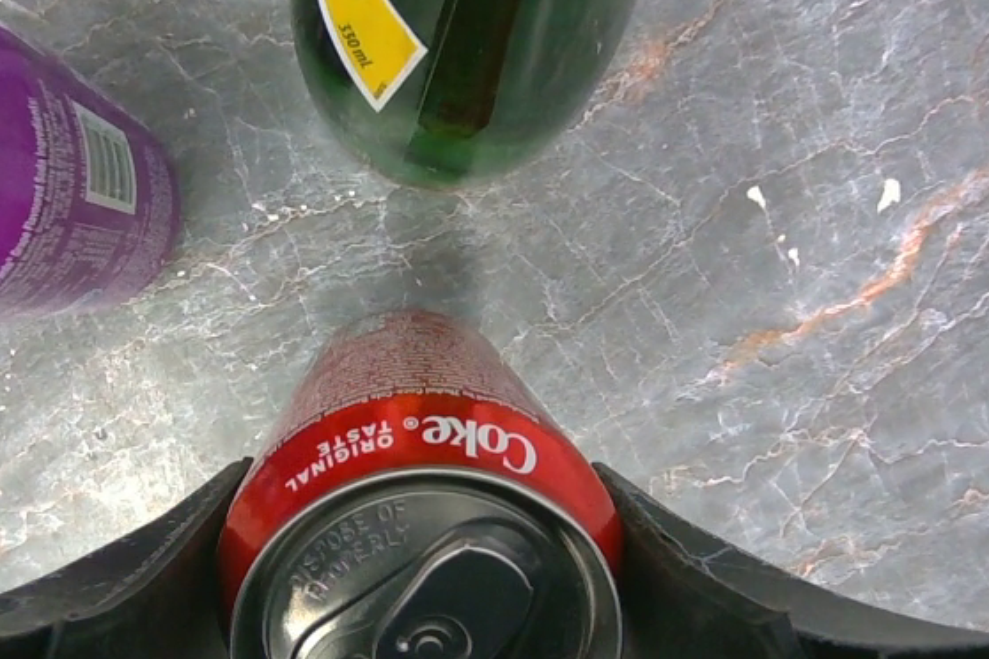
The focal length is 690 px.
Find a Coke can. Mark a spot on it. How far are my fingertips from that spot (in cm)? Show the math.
Where the fingertips would meet: at (423, 488), depth ≈ 14.9 cm
Coke can: at (422, 539), depth ≈ 9.4 cm
Ahead = object depth − fingertip depth = 9.4 − 14.9 = -5.5 cm
Right of the fingertips ≈ 0.0 cm
Down from the fingertips ≈ 0.1 cm
Straight-line distance = √(ahead² + right² + down²) = √((-5.5)² + 0.0² + 0.1²) = 5.5 cm
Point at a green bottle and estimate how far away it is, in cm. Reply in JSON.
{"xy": [445, 80], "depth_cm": 11.1}
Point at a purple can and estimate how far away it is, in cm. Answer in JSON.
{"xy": [20, 195], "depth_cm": 11.3}
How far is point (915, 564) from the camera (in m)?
0.258
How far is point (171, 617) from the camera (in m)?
0.095
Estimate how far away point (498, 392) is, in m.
0.114
